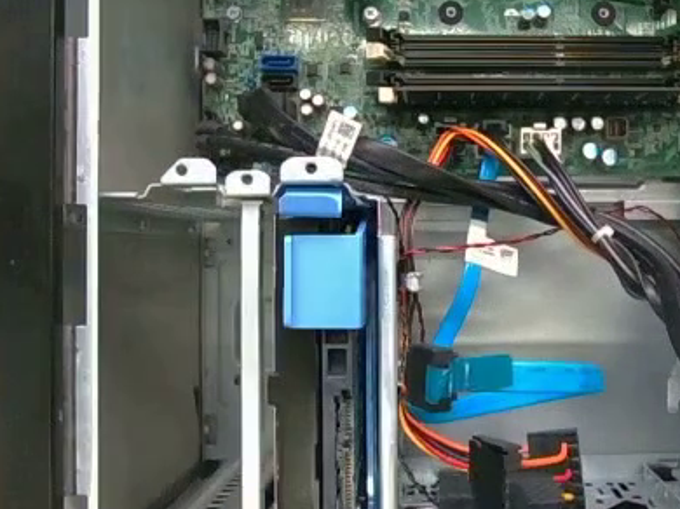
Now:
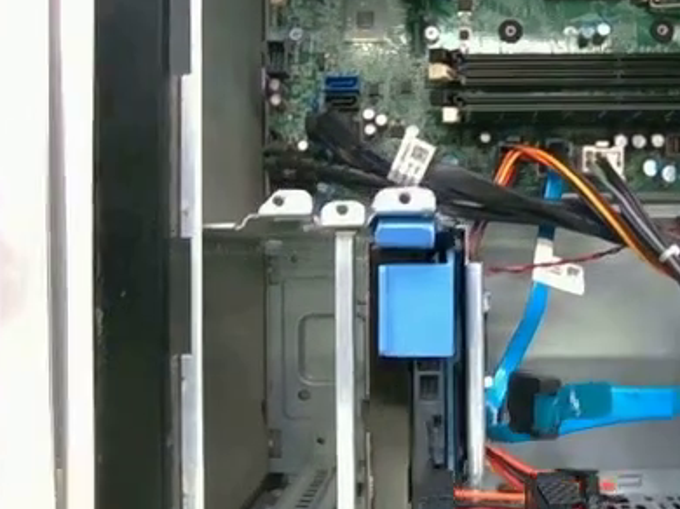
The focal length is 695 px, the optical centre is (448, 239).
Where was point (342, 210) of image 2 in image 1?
[247, 179]
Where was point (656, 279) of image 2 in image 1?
[591, 261]
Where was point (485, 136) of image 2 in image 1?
[423, 117]
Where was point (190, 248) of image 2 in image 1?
[86, 216]
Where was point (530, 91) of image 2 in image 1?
[470, 72]
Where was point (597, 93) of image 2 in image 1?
[537, 75]
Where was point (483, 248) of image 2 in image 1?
[418, 229]
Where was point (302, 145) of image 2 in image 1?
[237, 125]
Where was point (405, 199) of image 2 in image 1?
[311, 168]
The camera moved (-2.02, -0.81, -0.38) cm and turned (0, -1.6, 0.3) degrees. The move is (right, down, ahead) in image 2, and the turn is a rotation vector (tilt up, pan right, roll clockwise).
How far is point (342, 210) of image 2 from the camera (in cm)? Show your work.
Same point in image 1: (247, 179)
Lens distortion: small
With the camera's turn undone = (247, 179) rotated by (0, 1.6, -0.3) degrees = (268, 180)
Parallax in x = 268 - 342 = -74 px
Pixels from centre = 268 - 448 = -180 px
Depth = (focal length * move right - pixels from centre * move ahead) / parallax = (695 * (-2.02) - (-180) * (-0.38)) / (-74) = (-1403.9 - 68.4) / (-74) = -1472.3 / (-74) = 19.9 cm
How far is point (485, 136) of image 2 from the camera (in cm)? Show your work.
Same point in image 1: (423, 117)
Lens distortion: small
With the camera's turn undone = (423, 117) rotated by (0, 1.6, -0.3) degrees = (442, 117)
Parallax in x = 442 - 485 = -43 px
Pixels from centre = 442 - 448 = -6 px
Depth = (focal length * move right - pixels from centre * move ahead) / parallax = (695 * (-2.02) - (-6) * (-0.38)) / (-43) = (-1403.9 - 2.28) / (-43) = -1406.18 / (-43) = 32.7 cm
